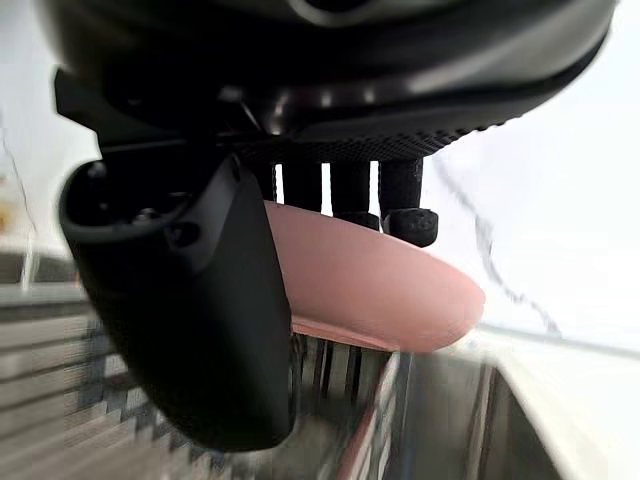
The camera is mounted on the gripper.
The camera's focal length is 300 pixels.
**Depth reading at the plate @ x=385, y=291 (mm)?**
I'd estimate 88 mm.

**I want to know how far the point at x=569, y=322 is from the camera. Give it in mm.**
Somewhere near 341 mm.

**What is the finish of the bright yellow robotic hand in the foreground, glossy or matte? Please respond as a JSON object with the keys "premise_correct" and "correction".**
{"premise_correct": false, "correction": "The robotic hand in the foreground is black, not bright yellow."}

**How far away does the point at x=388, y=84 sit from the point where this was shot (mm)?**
It's about 49 mm away.

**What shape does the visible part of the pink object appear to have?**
It appears as an elongated, flattened form with a rounded end.

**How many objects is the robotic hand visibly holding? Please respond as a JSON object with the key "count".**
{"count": 1}

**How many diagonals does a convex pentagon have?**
A convex pentagon has five diagonals.

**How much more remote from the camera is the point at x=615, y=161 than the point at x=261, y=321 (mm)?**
It's 280 mm deeper.

